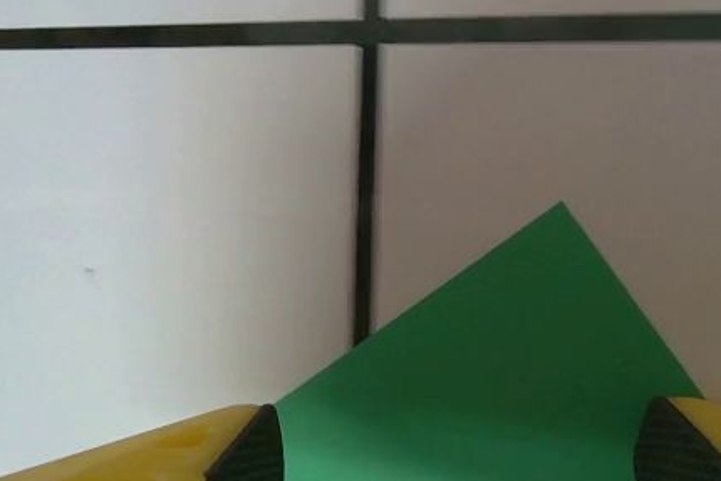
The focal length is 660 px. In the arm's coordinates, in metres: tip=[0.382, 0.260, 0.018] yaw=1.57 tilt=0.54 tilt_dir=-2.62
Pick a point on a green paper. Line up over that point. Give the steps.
Green paper: pixel (460, 453)
Going straight down, the gripper lands at: (480, 417)
Offset right in the picture: about -0.003 m
Offset up in the picture: about -0.006 m
Picture right, in the arm's axes = (cos(yaw), sin(yaw)) = (cos(1.57), sin(1.57)) = (0.001, 1.000)
Picture up, in the arm's axes = (-sin(yaw), cos(yaw)) = (-1.000, 0.001)
Move = offset right * picture right + offset up * picture up = -0.003 * (0.001, 1.000) + (-0.006) * (-1.000, 0.001) = (0.006, -0.003) m
New position = tip + move = (0.382, 0.260) + (0.006, -0.003) = (0.388, 0.257) m
Distance to move = sqrt(0.006^2 + (-0.003)^2) = 0.007 m
Lined up already (within 0.02 m)? 0.007 < 0.02, so yes
